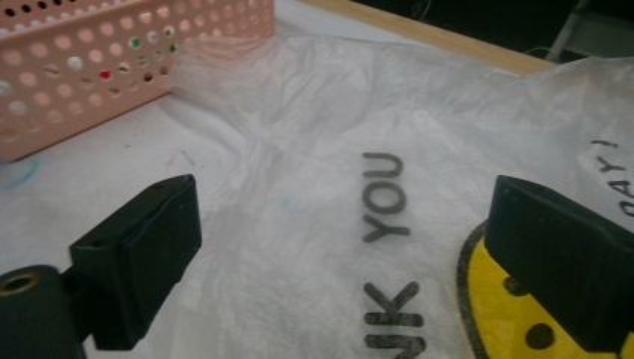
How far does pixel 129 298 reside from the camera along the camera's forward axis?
0.207 feet

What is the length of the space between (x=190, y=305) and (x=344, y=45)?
0.218m

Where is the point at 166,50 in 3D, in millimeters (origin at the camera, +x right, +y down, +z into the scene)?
(-126, -109, 273)

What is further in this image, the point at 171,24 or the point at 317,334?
the point at 171,24

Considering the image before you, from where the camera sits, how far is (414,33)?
0.424 metres

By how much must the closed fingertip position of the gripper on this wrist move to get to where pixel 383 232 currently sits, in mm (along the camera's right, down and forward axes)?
(30, 24, 74)

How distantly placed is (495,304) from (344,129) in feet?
0.493

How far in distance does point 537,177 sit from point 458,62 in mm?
116

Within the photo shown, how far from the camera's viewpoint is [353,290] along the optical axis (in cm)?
16.4

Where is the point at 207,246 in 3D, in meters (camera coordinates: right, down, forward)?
(-0.062, 0.038, 0.184)

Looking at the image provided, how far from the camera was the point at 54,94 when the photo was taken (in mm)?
231

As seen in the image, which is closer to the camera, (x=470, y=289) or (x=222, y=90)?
(x=470, y=289)

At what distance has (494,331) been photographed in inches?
5.75

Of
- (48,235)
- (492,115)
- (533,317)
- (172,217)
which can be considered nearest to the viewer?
(172,217)

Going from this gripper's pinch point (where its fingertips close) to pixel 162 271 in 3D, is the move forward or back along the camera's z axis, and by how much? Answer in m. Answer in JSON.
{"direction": "back", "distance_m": 0.039}

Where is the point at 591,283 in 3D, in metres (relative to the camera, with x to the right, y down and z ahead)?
(0.055, 0.021, 0.064)

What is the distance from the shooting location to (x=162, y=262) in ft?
0.241

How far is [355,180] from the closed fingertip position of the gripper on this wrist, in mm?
104

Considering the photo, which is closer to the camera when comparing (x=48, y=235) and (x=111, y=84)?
(x=48, y=235)

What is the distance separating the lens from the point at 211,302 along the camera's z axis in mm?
164

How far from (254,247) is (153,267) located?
0.359ft

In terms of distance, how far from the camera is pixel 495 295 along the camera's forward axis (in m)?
0.157

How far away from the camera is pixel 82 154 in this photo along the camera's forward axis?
24.4 cm

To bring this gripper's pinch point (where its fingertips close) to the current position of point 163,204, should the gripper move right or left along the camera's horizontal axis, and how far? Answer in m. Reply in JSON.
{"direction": "left", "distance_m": 0.045}

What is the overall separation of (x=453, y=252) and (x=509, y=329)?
0.044 meters

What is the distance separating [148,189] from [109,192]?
0.539 ft

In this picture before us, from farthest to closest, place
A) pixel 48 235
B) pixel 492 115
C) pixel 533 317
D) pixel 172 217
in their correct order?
pixel 492 115 > pixel 48 235 > pixel 533 317 > pixel 172 217
